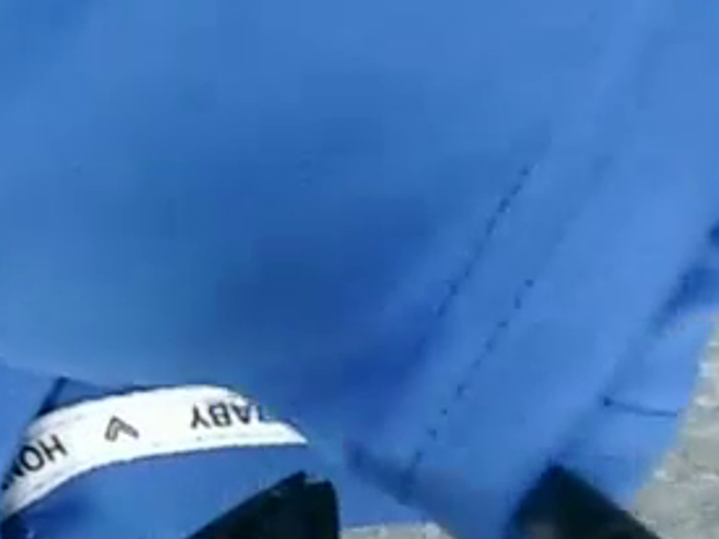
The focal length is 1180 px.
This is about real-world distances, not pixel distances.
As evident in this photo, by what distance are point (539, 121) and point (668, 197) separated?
0.052ft

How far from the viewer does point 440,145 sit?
12.3cm

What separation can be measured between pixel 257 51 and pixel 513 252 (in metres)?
0.03

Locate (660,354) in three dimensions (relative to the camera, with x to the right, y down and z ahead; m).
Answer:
(0.033, 0.009, 0.129)

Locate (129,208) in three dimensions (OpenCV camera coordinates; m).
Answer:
(-0.024, -0.006, 0.123)

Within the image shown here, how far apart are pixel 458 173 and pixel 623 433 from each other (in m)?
0.04

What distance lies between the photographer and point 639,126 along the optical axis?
0.12 metres

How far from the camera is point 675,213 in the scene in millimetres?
124

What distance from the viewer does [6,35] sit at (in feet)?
0.38

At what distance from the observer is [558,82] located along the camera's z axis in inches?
4.76

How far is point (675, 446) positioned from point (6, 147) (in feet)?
0.29

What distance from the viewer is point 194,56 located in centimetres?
11.9

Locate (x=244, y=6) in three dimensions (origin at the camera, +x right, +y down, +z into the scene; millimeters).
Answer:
(-11, -25, 117)

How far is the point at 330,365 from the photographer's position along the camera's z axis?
0.13 meters

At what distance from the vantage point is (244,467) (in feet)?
0.50

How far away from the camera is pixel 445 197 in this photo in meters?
0.12

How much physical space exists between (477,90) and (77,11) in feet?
0.13
